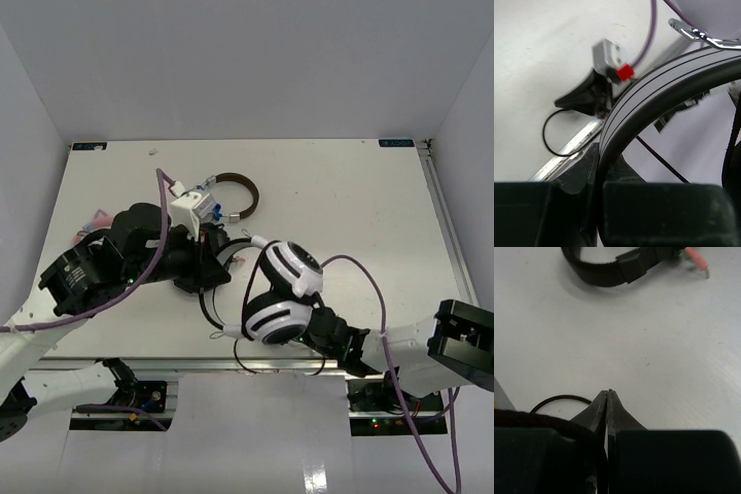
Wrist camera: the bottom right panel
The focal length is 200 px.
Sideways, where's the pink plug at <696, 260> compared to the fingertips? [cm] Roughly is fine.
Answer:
For the pink plug at <696, 260>: 9 cm right.
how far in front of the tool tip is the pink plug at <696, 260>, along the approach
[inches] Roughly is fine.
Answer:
Close to 6 in.
